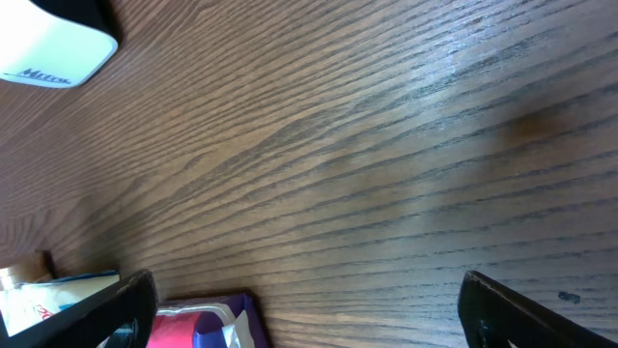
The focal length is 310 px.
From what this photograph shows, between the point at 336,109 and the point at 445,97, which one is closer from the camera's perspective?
the point at 445,97

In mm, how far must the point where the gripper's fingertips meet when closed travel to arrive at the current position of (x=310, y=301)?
115

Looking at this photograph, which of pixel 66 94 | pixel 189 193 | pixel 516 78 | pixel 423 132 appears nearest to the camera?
pixel 516 78

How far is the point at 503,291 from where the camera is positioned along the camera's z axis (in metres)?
0.077

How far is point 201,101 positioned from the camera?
0.675ft

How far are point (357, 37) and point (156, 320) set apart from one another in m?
0.224

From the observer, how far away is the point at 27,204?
0.379 m

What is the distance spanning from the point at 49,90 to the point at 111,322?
0.317 metres

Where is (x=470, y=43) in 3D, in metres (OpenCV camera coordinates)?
(0.068, -0.053, 0.128)

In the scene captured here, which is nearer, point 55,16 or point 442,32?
point 442,32

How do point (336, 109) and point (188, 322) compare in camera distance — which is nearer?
point (336, 109)

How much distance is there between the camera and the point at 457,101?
0.445ft

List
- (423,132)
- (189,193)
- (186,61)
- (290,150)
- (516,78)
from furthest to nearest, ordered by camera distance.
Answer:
(189,193) → (186,61) → (290,150) → (423,132) → (516,78)

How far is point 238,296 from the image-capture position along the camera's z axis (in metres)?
0.221

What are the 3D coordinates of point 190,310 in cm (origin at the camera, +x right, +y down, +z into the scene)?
(-7.9, 9.5, 21.4)

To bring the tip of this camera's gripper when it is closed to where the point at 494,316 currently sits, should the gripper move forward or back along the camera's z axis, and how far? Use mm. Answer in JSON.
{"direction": "back", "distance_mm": 17}

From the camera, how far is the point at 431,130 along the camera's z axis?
0.470ft

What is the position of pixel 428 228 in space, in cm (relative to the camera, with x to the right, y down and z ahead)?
(6.0, 2.7, 15.4)

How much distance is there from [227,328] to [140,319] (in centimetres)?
12.8

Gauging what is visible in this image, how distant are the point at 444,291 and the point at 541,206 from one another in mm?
60

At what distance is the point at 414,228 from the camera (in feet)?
0.514

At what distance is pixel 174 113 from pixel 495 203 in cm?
20.3

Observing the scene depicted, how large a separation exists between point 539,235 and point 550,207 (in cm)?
1.3

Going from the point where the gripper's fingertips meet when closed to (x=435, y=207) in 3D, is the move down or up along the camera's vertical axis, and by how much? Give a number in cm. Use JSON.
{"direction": "up", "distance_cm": 1.8}

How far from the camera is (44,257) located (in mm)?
382

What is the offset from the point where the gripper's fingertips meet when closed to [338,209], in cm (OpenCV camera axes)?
(1.8, -1.4, 8.0)

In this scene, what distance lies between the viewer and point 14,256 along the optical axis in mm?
440
